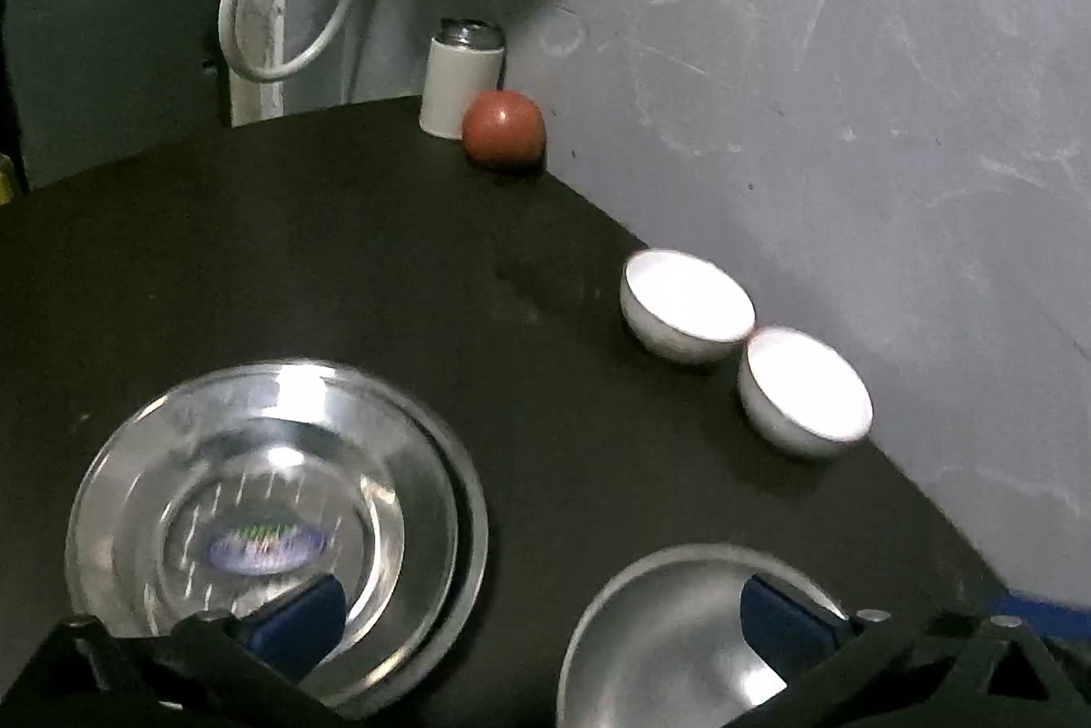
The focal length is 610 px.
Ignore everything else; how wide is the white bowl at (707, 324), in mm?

Approximately 82 millimeters.

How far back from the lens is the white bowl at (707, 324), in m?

The white bowl at (707, 324) sits about 0.366 meters away.

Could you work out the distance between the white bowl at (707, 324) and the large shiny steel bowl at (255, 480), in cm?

Looks like 27.1 centimeters.

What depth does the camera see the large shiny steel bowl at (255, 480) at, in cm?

About 24.7 centimeters.

